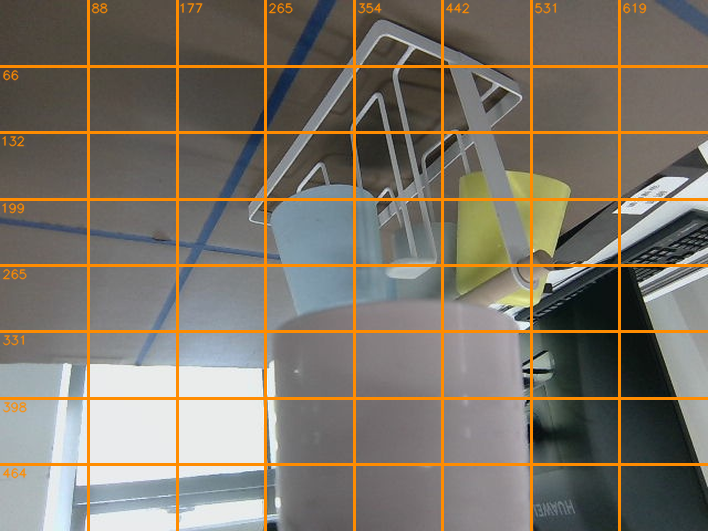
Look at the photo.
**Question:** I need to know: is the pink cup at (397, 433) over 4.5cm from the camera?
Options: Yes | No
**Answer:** Yes

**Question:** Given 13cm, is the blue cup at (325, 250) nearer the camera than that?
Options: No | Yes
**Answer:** No

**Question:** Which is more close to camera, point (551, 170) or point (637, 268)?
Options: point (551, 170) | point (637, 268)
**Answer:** point (551, 170)

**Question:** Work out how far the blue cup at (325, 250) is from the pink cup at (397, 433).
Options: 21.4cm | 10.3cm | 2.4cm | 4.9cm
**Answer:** 21.4cm

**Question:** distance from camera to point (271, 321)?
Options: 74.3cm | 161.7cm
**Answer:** 74.3cm

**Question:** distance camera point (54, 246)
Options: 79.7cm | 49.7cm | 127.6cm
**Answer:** 49.7cm

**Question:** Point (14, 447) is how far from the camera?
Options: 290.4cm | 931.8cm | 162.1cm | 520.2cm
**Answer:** 162.1cm

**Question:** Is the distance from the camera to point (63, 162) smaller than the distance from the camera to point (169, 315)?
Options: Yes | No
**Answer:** Yes

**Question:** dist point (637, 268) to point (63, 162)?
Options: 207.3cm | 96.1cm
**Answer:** 96.1cm

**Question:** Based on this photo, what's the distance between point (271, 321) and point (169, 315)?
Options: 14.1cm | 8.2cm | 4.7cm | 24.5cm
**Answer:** 14.1cm

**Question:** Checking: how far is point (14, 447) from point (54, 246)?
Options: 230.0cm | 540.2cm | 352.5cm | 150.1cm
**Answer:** 150.1cm

